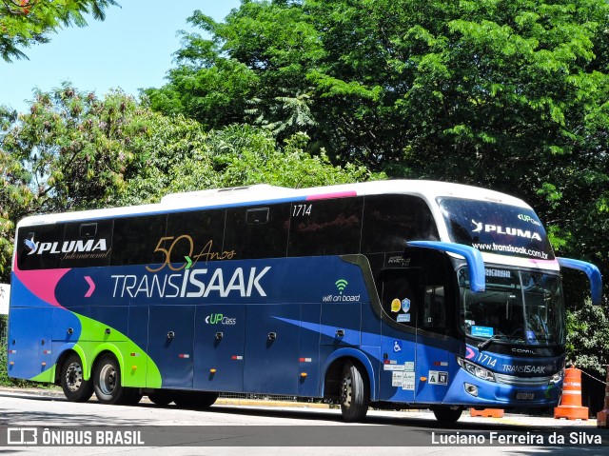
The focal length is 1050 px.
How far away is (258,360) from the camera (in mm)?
20531

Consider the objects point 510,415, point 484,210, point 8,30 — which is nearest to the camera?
point 8,30

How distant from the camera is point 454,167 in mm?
33906

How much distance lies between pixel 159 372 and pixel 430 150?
18.6 metres

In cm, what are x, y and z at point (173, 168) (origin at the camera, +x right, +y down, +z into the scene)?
(-459, -207, 3684)

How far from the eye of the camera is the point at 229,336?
21.1 metres

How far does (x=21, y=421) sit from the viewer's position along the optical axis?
1586 centimetres

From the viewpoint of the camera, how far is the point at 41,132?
37.7 meters

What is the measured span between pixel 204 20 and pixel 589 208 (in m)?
20.7

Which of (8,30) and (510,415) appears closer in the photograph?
(8,30)

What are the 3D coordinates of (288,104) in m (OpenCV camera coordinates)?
(-0.57, -4.51, 38.25)

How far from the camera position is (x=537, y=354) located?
17938mm

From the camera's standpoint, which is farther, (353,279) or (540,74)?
(540,74)

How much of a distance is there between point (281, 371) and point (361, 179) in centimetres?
1595

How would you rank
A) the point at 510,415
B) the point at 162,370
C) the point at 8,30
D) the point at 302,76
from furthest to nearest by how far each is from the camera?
1. the point at 302,76
2. the point at 510,415
3. the point at 162,370
4. the point at 8,30

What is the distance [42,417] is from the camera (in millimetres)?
17062

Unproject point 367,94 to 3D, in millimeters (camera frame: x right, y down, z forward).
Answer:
(2153, -4533, 35719)

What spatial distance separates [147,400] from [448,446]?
14.5 m

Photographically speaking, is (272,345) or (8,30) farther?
(272,345)

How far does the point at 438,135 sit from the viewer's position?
34.1 m

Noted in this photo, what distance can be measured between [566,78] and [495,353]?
16377 millimetres

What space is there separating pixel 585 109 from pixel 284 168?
371 inches

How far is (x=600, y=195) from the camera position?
32281 millimetres
